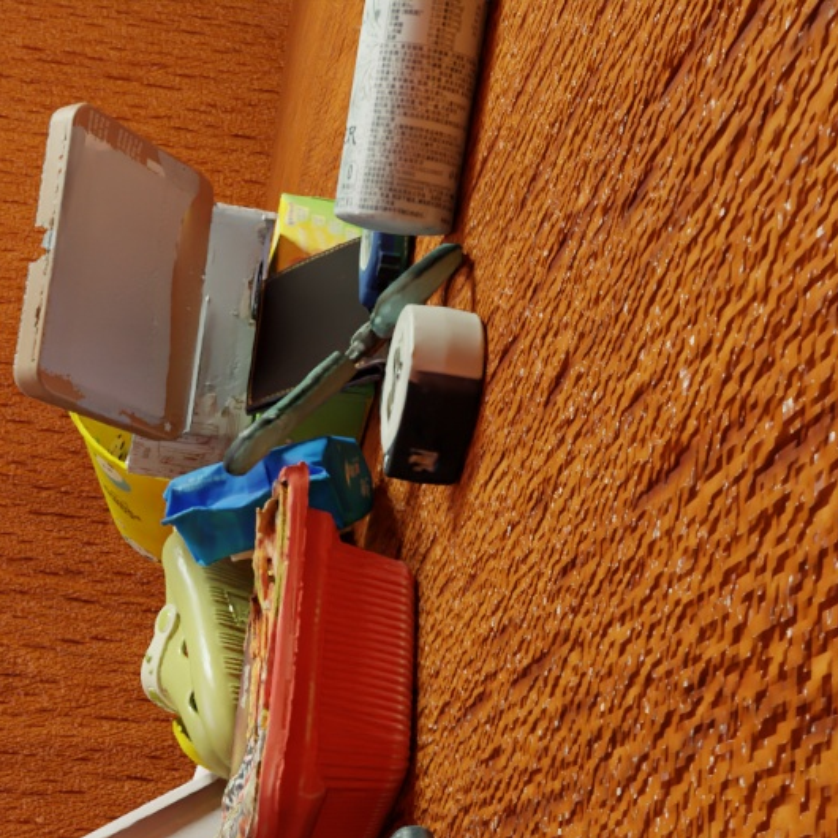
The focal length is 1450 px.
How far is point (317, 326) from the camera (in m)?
0.87
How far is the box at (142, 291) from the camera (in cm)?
94.3
